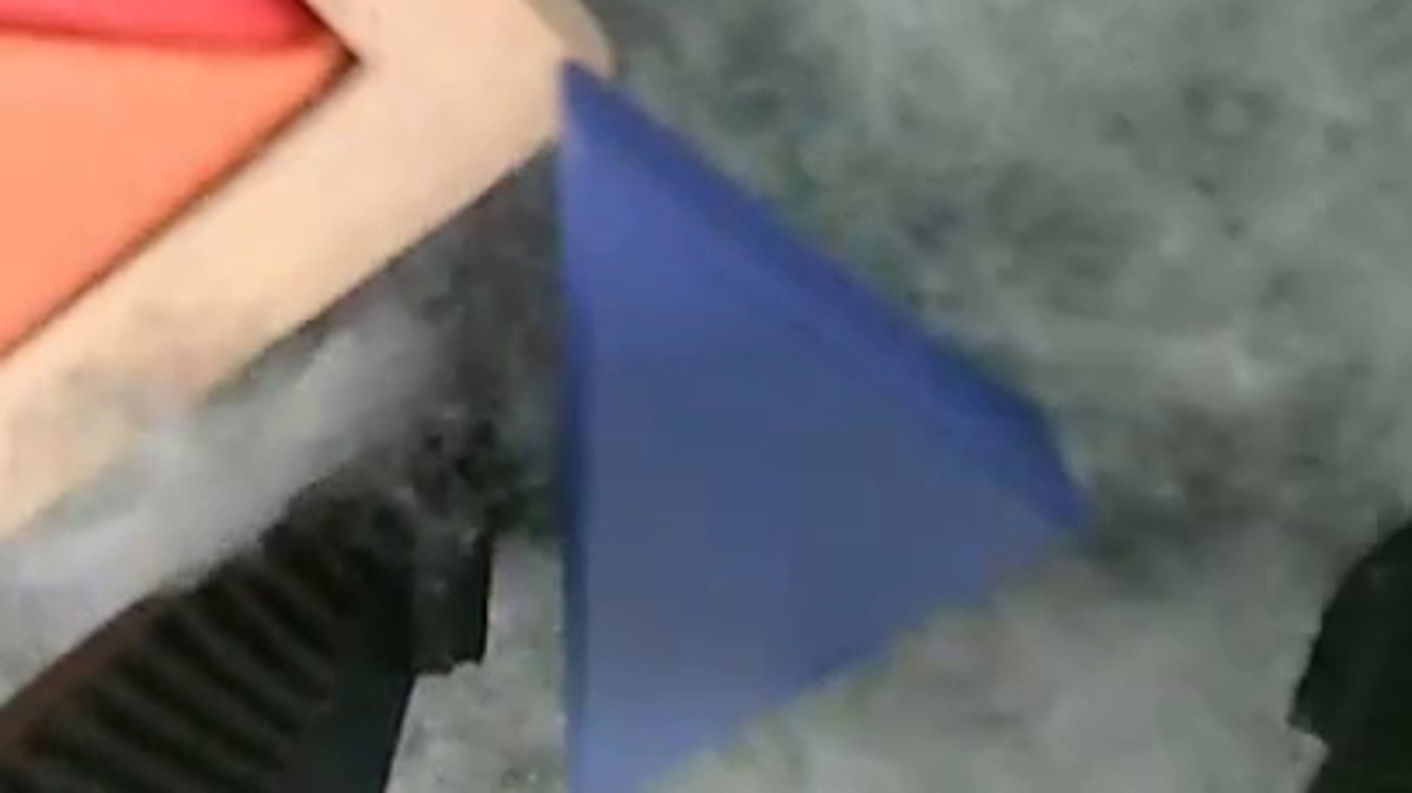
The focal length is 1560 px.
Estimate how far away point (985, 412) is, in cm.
9.9
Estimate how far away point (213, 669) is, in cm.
9.6
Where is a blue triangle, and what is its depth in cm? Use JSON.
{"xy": [770, 422], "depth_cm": 9.3}
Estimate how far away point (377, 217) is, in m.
0.09
